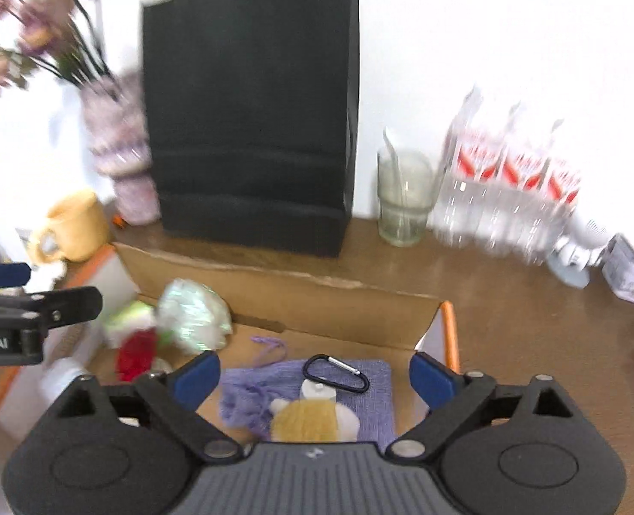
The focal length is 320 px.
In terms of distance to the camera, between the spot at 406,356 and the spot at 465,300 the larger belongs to the spot at 465,300.
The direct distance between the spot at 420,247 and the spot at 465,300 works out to 10 cm.
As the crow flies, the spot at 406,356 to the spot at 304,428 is 13 cm.
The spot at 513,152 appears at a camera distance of 31 cm.
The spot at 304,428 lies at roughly 17 cm from the camera.
